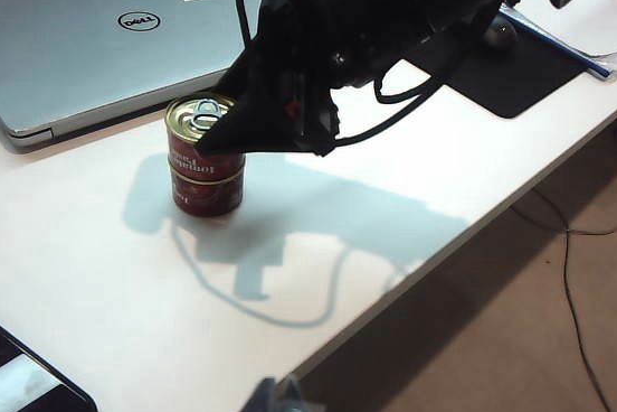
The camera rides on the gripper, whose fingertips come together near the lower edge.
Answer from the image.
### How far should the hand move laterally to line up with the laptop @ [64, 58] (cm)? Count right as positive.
-22.7

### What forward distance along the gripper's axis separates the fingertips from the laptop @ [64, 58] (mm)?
385

